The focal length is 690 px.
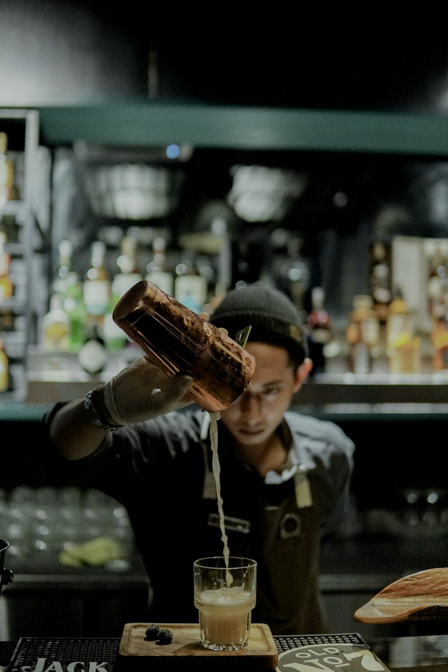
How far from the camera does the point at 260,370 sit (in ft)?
5.46

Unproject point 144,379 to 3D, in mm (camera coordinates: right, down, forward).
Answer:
(-162, 87, 1390)

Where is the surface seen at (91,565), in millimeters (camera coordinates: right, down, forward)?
(-513, 890, 2660)

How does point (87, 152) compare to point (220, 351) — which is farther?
point (87, 152)

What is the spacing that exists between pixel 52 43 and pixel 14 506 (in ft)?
5.83

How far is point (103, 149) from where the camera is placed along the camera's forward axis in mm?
3154

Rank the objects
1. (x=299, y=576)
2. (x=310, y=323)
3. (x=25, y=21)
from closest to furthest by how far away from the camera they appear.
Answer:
(x=299, y=576), (x=25, y=21), (x=310, y=323)

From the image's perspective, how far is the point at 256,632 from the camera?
46.3 inches

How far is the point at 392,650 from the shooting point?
1233mm

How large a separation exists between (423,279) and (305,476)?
1683 millimetres

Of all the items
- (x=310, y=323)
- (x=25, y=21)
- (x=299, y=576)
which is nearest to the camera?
(x=299, y=576)

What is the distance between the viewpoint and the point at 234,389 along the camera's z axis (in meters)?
1.16

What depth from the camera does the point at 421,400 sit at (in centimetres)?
260

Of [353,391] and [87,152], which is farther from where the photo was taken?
[87,152]

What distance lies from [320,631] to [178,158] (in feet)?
7.16

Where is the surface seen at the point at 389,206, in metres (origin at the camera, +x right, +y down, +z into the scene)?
(0.79, -0.62, 3.29)

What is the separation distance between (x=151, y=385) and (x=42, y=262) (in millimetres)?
1851

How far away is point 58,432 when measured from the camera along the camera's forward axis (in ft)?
4.73

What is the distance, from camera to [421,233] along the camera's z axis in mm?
3297

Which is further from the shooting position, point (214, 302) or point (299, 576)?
point (214, 302)

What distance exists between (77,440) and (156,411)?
0.28m

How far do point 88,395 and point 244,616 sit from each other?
54 cm

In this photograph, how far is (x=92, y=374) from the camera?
2529 millimetres
